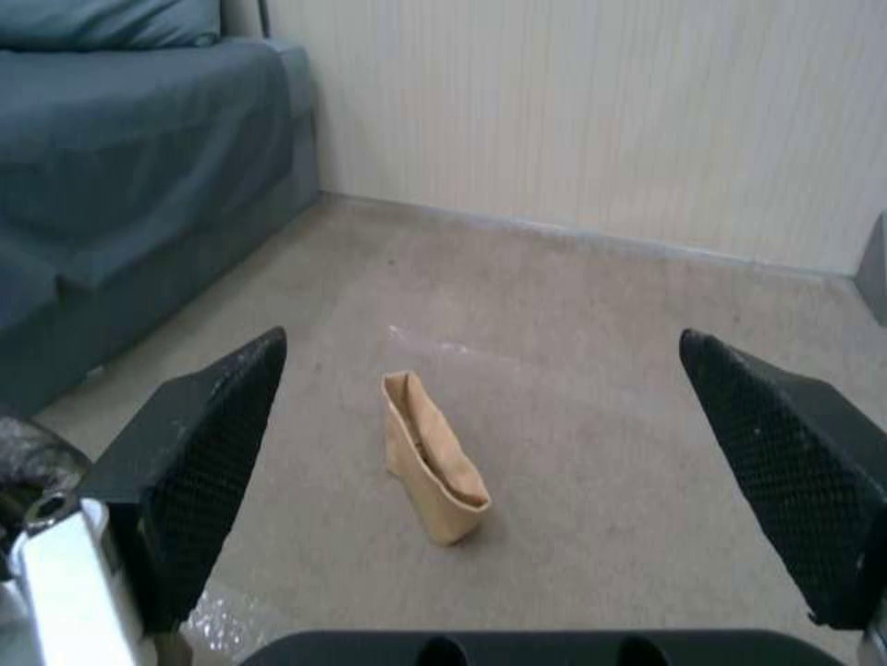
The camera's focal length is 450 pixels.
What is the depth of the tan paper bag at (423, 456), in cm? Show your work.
Real size ≈ 9.2 cm
Opposite edges: (395, 474), (456, 436)
Size in the image = sqrt((456 - 395)^2 + (474 - 436)^2) = 72 px
Depth = focal length * real size / size in the image = 450 * 9.2 / 72 = 57.5 cm
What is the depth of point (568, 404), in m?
0.68
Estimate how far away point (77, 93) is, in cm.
64.9
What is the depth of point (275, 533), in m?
0.54
